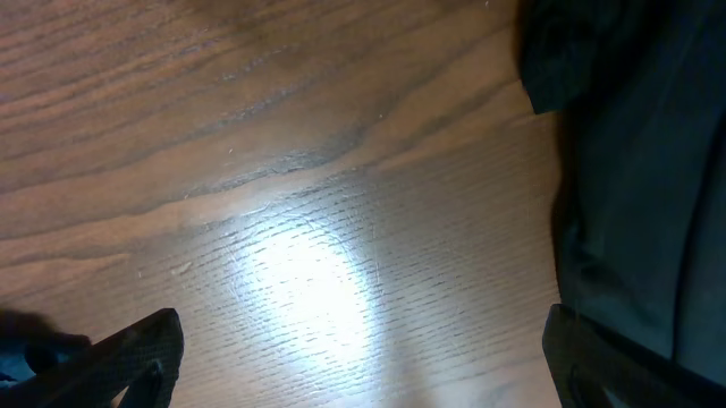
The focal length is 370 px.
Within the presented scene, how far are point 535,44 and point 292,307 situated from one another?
188 millimetres

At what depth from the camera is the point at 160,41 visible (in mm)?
163

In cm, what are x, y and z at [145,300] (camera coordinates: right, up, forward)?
(-12.3, -5.7, 21.1)

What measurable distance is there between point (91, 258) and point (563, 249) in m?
0.263

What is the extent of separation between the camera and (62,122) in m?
0.172

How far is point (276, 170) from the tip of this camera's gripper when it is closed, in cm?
11.6

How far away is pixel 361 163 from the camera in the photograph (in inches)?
7.53

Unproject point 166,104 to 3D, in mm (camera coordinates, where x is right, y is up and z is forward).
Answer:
(-92, 46, 173)

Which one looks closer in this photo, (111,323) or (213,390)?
(111,323)

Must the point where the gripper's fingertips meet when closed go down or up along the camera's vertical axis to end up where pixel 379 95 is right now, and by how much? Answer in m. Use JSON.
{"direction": "up", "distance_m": 0.087}

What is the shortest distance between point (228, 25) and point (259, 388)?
8.48 inches

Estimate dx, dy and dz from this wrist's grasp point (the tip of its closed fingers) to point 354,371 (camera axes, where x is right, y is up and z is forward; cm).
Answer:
(-0.3, -7.6, 14.6)

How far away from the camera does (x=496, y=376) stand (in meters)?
0.253

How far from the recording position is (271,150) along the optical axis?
0.185 meters

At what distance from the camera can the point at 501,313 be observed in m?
0.233

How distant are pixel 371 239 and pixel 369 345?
75 mm

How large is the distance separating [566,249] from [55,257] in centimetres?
28.2

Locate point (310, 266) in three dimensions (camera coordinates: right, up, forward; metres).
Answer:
(-0.028, -0.037, 0.211)

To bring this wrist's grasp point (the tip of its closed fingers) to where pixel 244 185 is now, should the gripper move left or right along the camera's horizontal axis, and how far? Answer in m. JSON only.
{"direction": "left", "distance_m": 0.059}

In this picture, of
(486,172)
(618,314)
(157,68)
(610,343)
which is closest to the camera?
(610,343)

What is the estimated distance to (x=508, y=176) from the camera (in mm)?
200

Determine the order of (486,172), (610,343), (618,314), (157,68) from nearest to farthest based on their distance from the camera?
(610,343) < (157,68) < (486,172) < (618,314)

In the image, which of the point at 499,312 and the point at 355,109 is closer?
the point at 355,109

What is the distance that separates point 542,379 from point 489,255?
11.4 cm

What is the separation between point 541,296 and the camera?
23.0 cm

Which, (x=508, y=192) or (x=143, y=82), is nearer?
(x=143, y=82)

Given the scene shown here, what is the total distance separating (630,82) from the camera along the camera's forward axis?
0.157 metres
